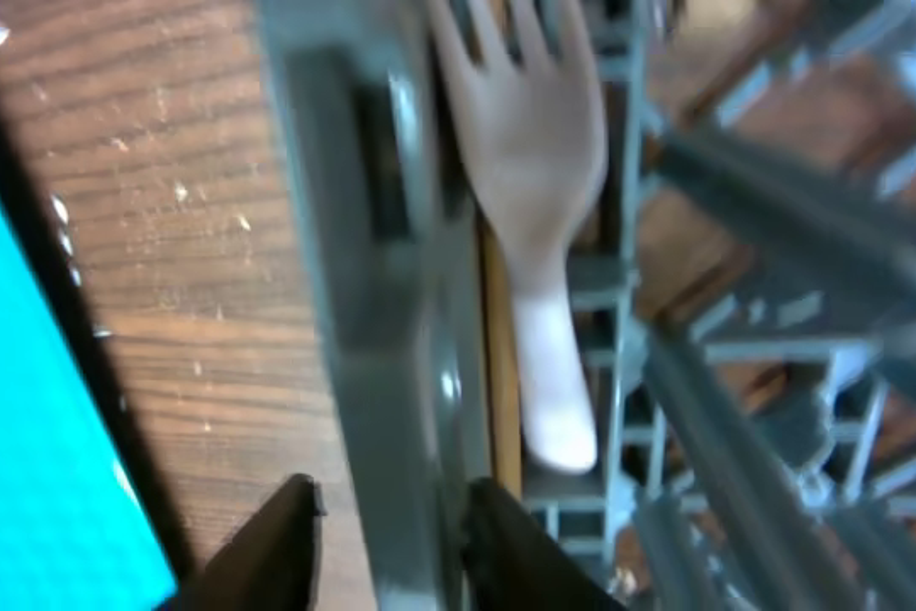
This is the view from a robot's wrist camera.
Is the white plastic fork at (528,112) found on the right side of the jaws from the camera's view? yes
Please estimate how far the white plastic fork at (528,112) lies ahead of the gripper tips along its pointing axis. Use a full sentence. The along-axis distance from the fingertips to the white plastic fork at (528,112) works out to 2.2 centimeters.
